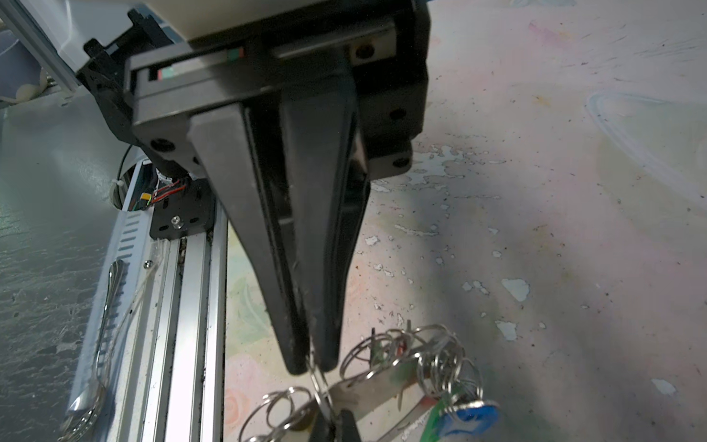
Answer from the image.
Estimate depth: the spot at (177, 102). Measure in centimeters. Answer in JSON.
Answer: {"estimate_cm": 9.4}
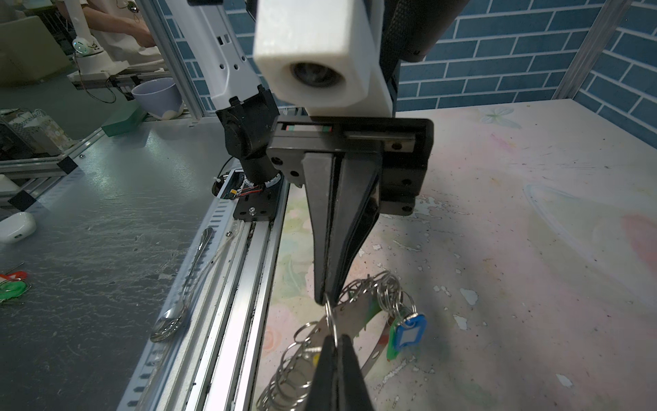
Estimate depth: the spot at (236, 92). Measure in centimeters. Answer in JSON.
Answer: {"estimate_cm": 30.8}
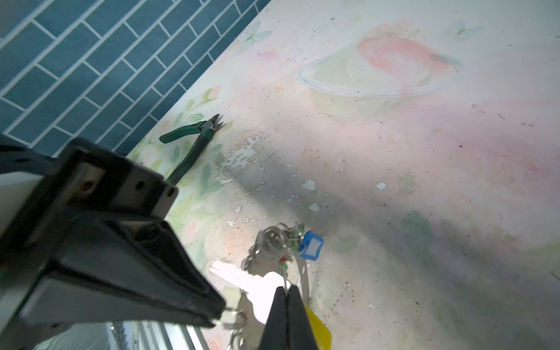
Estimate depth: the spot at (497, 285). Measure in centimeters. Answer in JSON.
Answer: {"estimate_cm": 19.1}
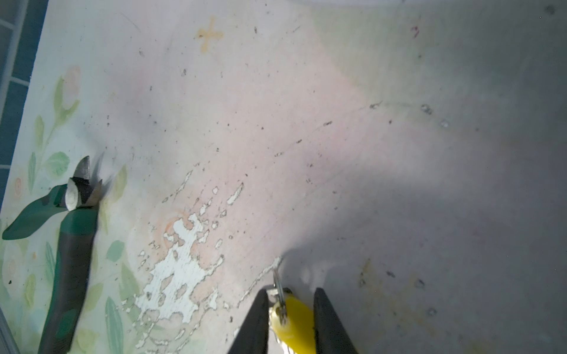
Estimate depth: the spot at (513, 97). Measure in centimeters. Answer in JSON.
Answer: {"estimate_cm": 7.5}
